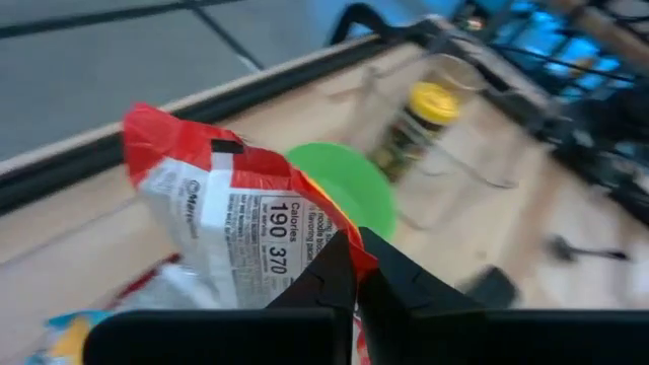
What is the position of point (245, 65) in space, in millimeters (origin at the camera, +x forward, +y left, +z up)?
(1784, 439, 657)

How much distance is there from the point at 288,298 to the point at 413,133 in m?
0.284

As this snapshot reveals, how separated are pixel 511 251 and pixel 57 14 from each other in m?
2.082

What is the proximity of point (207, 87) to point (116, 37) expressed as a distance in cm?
50.9

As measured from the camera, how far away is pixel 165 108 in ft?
1.058

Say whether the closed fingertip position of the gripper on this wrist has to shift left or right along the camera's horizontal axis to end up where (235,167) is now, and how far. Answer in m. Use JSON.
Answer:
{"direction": "left", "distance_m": 0.045}

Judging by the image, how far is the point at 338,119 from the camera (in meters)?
0.422

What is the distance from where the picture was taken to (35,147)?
1146mm

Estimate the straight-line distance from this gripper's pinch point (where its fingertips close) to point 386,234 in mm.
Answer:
184

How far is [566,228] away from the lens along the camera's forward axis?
45.8 centimetres

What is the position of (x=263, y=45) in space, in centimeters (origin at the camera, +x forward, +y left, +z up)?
(195.2, 37.8, 84.1)

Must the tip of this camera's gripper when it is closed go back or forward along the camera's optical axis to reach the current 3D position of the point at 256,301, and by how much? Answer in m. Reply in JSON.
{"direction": "forward", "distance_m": 0.029}

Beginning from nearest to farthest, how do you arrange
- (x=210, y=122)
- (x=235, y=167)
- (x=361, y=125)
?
(x=235, y=167)
(x=210, y=122)
(x=361, y=125)

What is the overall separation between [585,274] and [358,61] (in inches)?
16.94

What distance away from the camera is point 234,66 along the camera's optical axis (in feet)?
5.729

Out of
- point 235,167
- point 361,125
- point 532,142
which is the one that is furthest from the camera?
point 532,142

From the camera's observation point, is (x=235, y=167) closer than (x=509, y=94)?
Yes

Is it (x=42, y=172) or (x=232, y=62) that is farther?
(x=232, y=62)

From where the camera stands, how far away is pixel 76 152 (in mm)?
260

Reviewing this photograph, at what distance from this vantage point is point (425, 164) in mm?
432

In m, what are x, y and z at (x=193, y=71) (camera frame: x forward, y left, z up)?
(1.622, 0.662, 0.569)

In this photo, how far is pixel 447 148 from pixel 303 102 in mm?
216

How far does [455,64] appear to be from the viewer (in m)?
0.365

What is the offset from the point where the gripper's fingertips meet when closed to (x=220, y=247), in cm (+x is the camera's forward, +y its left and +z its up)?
(2.2, 5.3, -0.6)

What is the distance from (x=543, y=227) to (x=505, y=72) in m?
0.409

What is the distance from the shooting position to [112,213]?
260 millimetres
